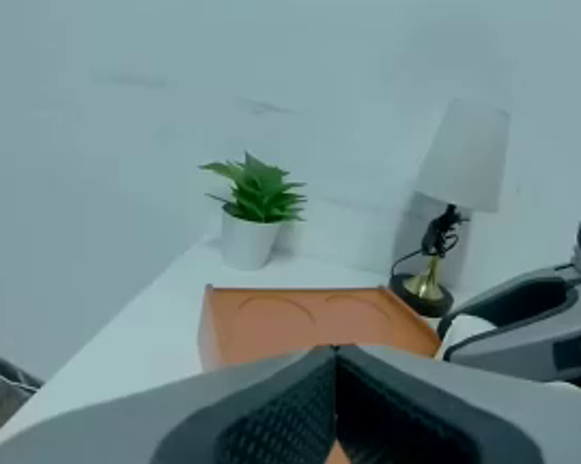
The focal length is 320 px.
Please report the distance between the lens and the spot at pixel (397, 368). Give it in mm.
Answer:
It's 93 mm away.
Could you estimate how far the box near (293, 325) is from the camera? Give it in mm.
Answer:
Maybe 345 mm.
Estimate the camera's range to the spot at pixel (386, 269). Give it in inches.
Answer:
The spot at pixel (386, 269) sits about 27.3 in away.
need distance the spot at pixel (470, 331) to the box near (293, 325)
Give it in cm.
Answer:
I'd say 19.5 cm.
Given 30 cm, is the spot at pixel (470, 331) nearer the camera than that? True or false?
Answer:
True
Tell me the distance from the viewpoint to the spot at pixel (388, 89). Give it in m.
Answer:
Around 0.586 m.
